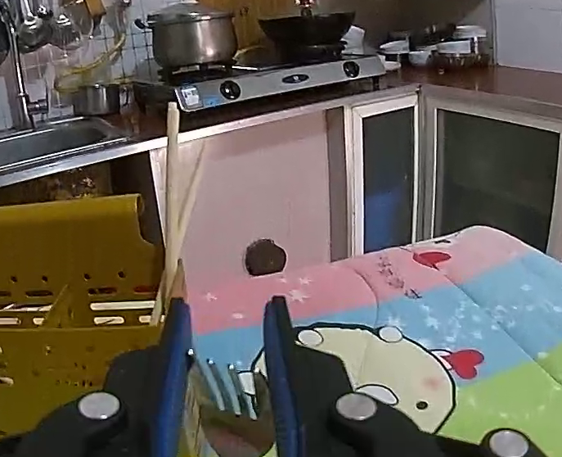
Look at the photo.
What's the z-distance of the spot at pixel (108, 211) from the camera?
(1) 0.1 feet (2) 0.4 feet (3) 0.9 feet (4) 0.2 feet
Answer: 3
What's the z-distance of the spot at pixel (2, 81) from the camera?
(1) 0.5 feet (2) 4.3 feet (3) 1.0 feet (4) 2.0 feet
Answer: 2
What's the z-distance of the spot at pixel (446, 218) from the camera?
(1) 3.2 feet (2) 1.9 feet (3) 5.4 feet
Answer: 3
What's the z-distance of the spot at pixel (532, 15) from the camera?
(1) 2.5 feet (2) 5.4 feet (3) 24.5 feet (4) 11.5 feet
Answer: 2
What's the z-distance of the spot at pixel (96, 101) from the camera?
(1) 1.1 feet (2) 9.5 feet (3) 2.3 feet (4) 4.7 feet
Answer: 4
